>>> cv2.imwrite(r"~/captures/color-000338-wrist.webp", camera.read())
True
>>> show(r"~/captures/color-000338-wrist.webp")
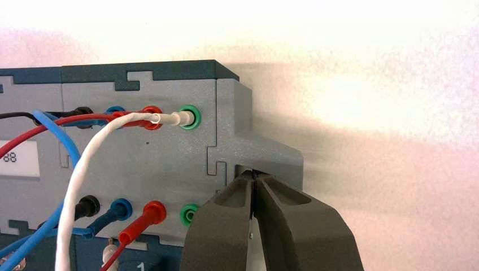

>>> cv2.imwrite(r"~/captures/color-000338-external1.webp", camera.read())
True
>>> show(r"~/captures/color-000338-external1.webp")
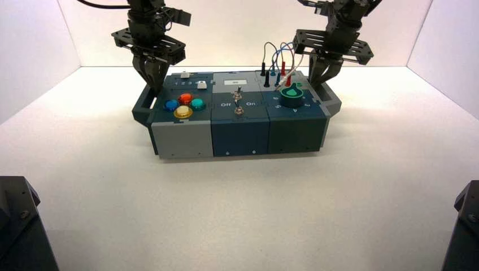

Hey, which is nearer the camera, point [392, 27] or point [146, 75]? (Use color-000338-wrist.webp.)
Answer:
point [146, 75]
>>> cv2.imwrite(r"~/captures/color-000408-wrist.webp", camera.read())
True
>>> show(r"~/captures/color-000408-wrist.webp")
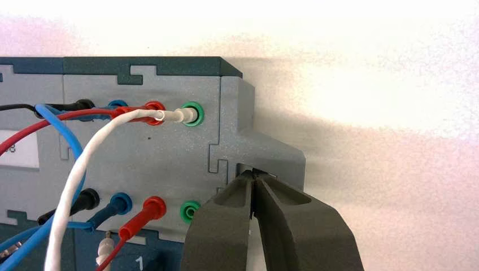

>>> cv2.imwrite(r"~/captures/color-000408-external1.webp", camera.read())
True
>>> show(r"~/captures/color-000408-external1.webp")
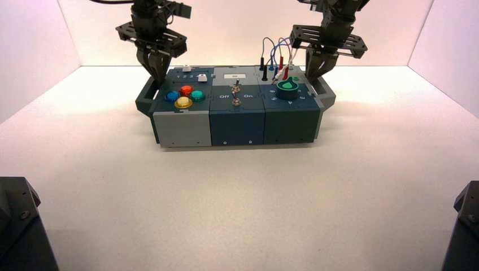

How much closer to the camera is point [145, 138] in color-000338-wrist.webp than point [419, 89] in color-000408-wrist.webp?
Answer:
3.3 cm
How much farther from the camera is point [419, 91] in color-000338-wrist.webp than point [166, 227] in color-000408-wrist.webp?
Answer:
2.5 cm
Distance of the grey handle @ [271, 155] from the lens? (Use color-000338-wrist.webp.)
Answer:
14.0 cm
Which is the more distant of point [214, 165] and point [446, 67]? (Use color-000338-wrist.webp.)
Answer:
point [446, 67]
